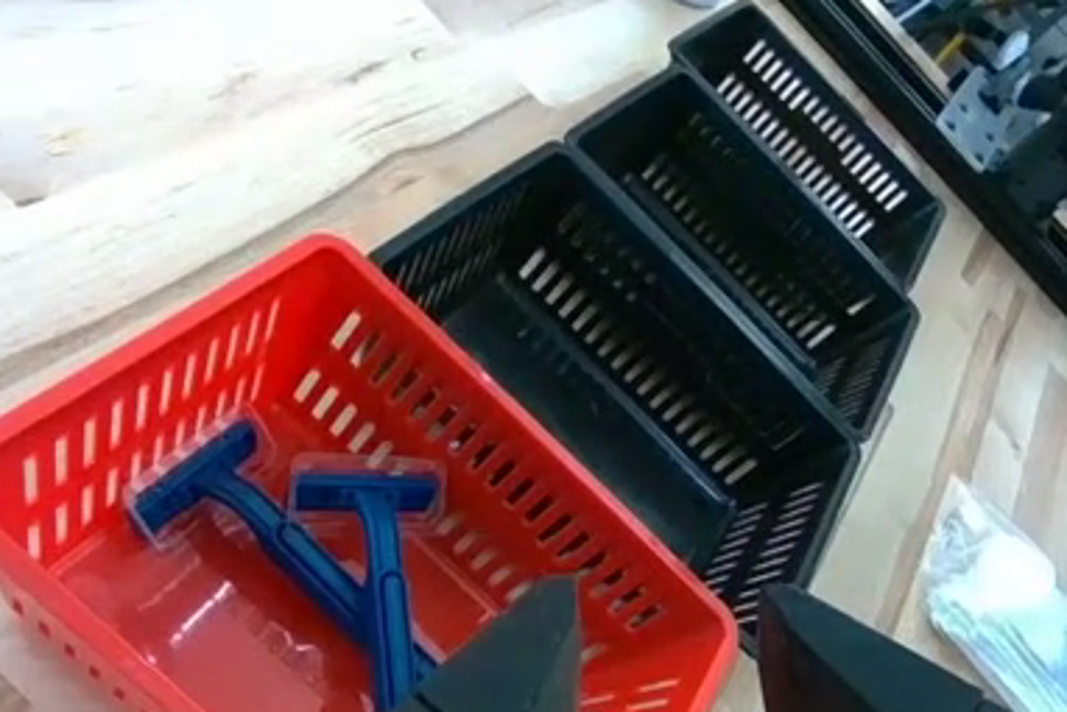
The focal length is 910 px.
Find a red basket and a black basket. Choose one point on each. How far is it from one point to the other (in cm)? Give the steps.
Red basket: at (305, 350), depth ≈ 24.4 cm
Black basket: at (590, 316), depth ≈ 34.0 cm
Offset across the image ≈ 8.1 cm
Depth offset = 34.0 − 24.4 = 9.6 cm
Distance = √(offset across the image² + depth offset²) = √(8.1² + 9.6²) = 12.6 cm
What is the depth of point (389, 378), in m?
0.242
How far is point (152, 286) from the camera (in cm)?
26.0
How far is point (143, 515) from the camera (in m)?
0.211
